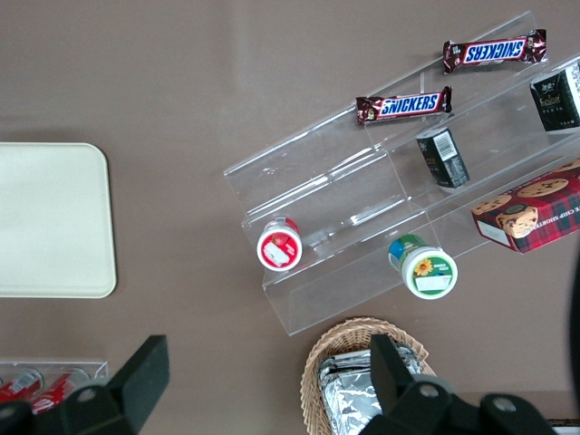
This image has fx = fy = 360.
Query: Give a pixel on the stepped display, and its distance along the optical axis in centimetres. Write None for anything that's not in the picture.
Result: <399, 208>, 57.6 cm
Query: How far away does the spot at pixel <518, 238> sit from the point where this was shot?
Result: Around 35.0 cm
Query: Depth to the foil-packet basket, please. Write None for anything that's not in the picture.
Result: Around 54.9 cm
